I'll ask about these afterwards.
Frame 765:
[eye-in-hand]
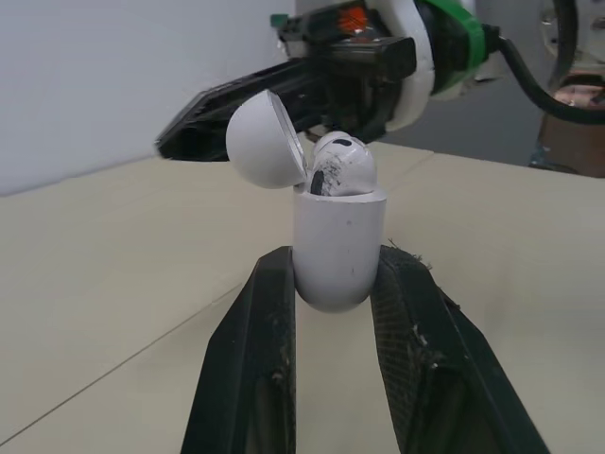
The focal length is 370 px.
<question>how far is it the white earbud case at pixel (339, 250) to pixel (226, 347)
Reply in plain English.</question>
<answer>Looks like 3.1 cm.</answer>
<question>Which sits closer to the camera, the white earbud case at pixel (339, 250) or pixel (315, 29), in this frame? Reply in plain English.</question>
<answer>The closer one is the white earbud case at pixel (339, 250).</answer>
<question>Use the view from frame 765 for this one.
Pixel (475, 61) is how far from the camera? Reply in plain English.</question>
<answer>The depth is 17.2 cm.</answer>
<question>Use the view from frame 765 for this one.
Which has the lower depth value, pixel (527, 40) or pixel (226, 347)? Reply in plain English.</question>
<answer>Pixel (226, 347) is nearer.</answer>
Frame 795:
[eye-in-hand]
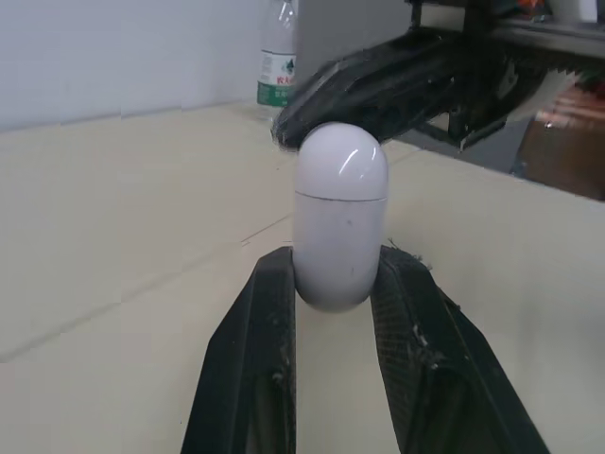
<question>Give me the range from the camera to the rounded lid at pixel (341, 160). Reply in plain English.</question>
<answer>7.9 cm or so.</answer>
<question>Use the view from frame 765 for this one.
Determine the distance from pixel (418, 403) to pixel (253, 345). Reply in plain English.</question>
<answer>~2.9 cm</answer>
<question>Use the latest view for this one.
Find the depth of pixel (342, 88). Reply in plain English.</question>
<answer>Approximately 10.0 cm.</answer>
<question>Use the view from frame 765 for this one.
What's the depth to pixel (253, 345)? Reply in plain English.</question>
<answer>Looks like 6.3 cm.</answer>
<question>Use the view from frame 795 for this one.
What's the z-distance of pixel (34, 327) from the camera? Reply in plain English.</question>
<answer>Estimated at 21.8 cm.</answer>
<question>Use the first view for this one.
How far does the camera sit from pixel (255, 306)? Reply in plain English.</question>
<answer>I'd estimate 6.9 cm.</answer>
